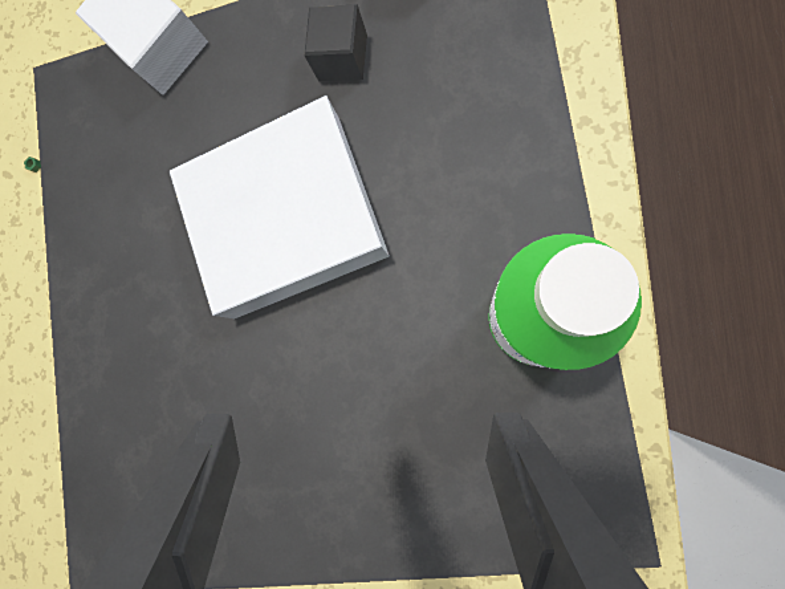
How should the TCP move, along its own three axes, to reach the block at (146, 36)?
135 millimeters to the left, 91 millimeters up and 259 millimeters forward.
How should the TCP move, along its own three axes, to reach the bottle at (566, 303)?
67 millimeters to the right, 14 millimeters up and 46 millimeters forward.
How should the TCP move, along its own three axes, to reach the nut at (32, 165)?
246 millimeters to the left, 9 millimeters up and 275 millimeters forward.
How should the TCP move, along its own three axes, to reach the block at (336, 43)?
15 millimeters to the left, 88 millimeters up and 228 millimeters forward.
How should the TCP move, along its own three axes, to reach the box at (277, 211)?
49 millimeters to the left, 3 millimeters up and 180 millimeters forward.
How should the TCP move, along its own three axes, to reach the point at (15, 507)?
245 millimeters to the left, 195 millimeters down and 133 millimeters forward.
